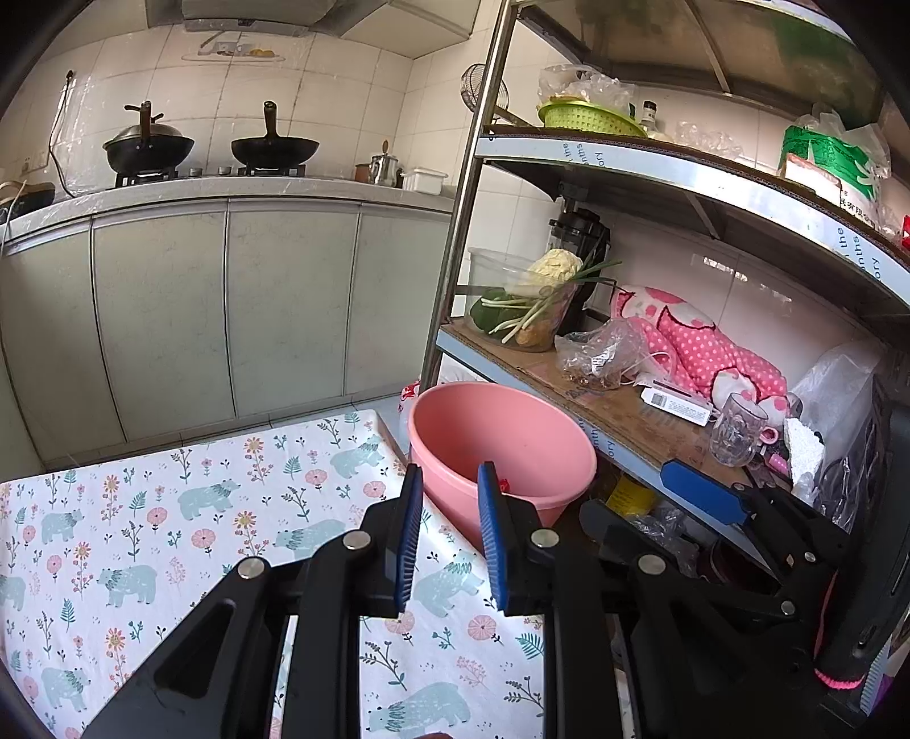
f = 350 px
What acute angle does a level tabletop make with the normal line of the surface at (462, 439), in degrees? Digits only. 10
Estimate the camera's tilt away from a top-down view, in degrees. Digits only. 65
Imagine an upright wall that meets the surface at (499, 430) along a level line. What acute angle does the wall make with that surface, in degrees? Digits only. 9
